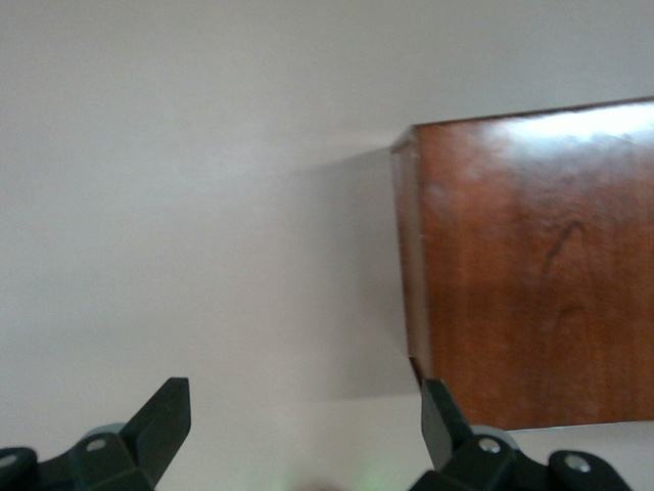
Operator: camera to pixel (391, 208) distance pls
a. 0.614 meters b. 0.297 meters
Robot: a
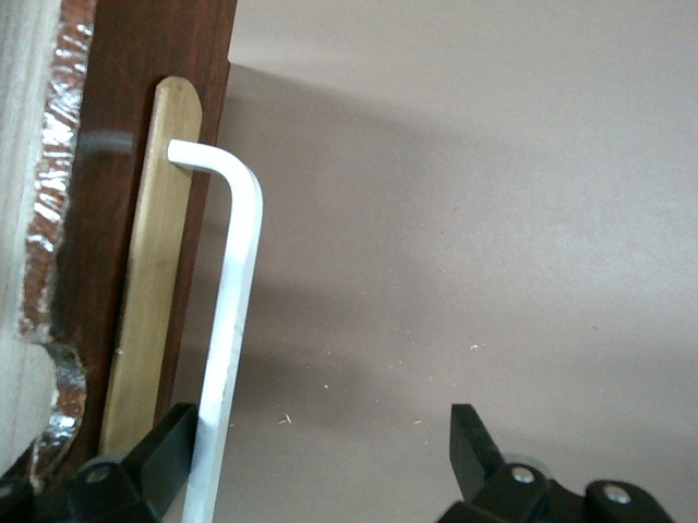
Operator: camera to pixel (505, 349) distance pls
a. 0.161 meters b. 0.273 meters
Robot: b
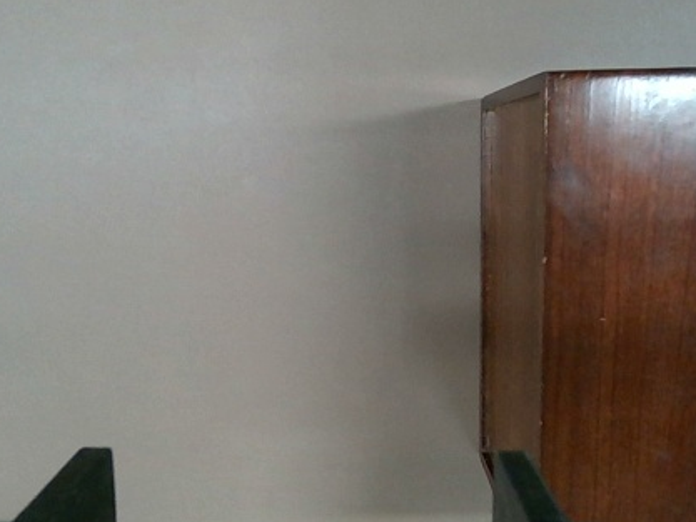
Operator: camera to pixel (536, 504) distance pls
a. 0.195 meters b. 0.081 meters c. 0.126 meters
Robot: c
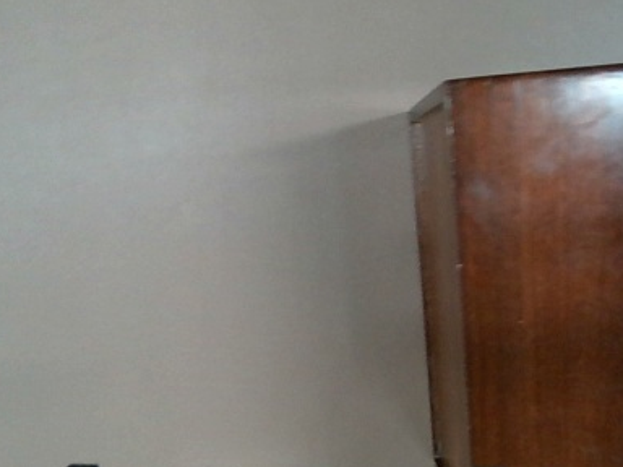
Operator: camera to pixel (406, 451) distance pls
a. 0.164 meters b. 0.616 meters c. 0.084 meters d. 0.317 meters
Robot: b
